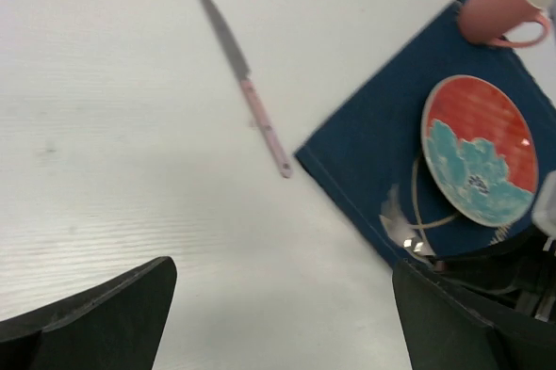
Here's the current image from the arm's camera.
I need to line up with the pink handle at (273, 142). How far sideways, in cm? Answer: 2.2 cm to the left, more or less.
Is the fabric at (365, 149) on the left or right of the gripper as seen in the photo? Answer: My answer: right.
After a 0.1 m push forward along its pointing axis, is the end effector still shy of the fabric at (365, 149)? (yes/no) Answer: Yes
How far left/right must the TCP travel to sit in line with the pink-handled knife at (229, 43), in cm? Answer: I'd say 7.1 cm to the left.
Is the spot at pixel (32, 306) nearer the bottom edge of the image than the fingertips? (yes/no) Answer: Yes.
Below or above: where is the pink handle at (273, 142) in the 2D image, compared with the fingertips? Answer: In the 2D image, the pink handle at (273, 142) is above the fingertips.
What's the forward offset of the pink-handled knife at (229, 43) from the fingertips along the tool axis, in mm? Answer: Around 326 mm forward.
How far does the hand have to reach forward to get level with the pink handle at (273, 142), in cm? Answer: Approx. 23.9 cm.
